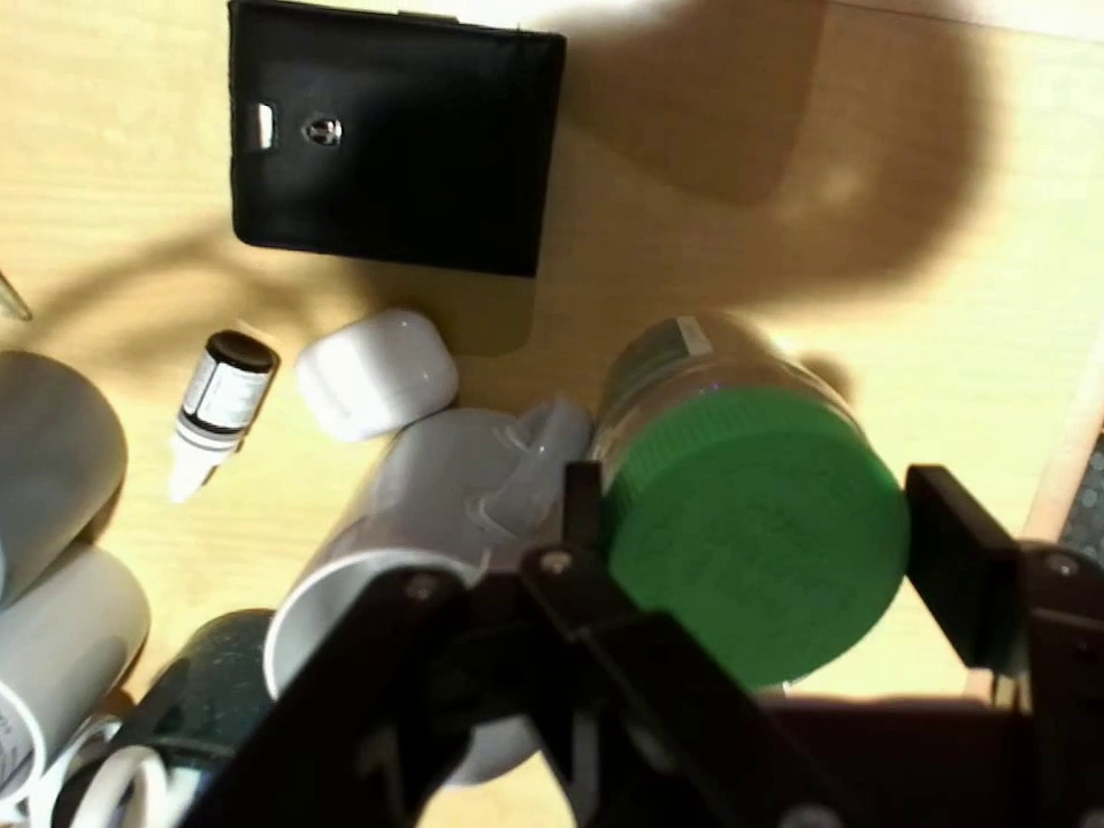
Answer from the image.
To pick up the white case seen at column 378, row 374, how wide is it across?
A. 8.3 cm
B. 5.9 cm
B. 5.9 cm
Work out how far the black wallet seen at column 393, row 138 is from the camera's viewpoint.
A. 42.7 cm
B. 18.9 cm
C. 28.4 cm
C. 28.4 cm
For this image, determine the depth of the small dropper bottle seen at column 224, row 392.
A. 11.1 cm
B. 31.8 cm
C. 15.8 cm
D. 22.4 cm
B. 31.8 cm
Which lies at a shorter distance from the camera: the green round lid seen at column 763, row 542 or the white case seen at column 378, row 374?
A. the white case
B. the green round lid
B. the green round lid
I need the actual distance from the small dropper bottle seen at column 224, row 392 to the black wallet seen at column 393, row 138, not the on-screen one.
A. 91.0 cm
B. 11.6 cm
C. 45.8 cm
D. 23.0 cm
B. 11.6 cm
